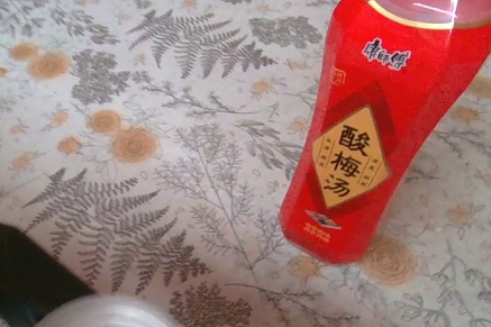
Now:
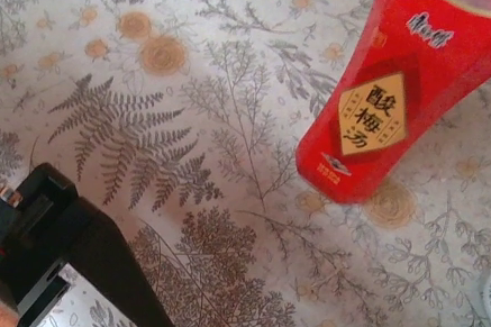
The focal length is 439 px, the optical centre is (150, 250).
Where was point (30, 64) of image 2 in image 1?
[4, 165]
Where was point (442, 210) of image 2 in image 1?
[445, 260]
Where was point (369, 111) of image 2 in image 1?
[344, 155]
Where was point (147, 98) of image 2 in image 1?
[122, 184]
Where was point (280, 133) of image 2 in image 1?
[260, 202]
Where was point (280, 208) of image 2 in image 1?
[272, 276]
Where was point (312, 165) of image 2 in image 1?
[298, 226]
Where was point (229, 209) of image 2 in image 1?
[219, 283]
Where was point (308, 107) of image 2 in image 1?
[284, 175]
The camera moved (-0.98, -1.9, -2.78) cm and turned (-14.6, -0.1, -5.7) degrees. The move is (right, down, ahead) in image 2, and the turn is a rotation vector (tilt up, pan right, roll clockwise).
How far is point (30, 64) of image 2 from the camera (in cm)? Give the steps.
Match in image 1: (4, 165)
Lens distortion: small
With the camera's turn undone = (4, 165) rotated by (14.6, 0.1, 5.7) degrees = (7, 24)
Disparity in y = 24 - 64 = -40 px
Pixels from centre = 24 - 250 = -226 px
Depth = (focal length * move down - pixels from centre * move ahead) / disparity = (439 * (-1.9) - (-226) * (-2.78)) / (-40) = (-834.1 - 628.28) / (-40) = -1462.38 / (-40) = 36.6 cm
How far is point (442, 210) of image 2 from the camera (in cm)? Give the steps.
Match in image 1: (445, 260)
Lens distortion: small
With the camera's turn undone = (445, 260) rotated by (14.6, 0.1, 5.7) degrees = (455, 177)
Disparity in y = 177 - 210 = -33 px
Pixels from centre = 177 - 250 = -73 px
Depth = (focal length * move down - pixels from centre * move ahead) / disparity = (439 * (-1.9) - (-73) * (-2.78)) / (-33) = (-834.1 - 202.94) / (-33) = -1037.04 / (-33) = 31.4 cm
